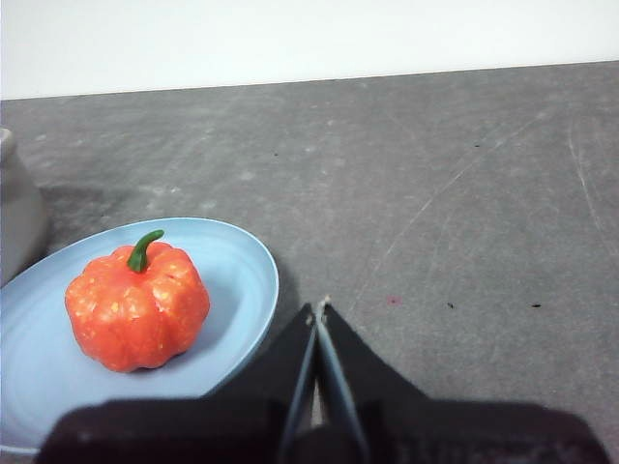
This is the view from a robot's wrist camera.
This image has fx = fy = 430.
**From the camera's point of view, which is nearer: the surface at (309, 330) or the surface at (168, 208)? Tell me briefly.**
The surface at (309, 330) sits closer.

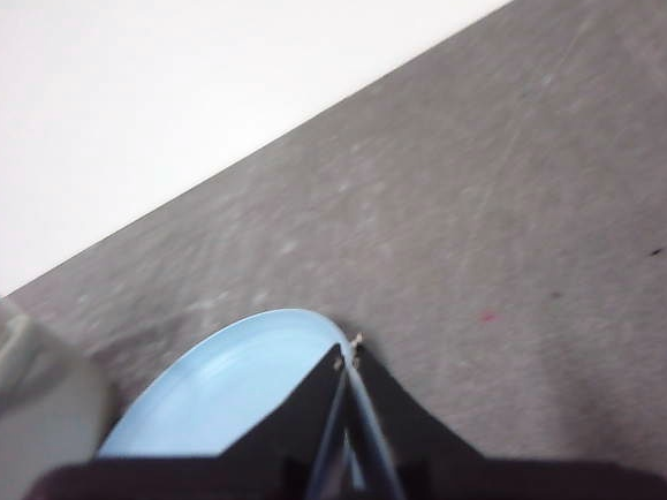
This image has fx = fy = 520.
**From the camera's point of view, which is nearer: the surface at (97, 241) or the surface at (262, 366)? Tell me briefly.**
The surface at (262, 366) sits closer.

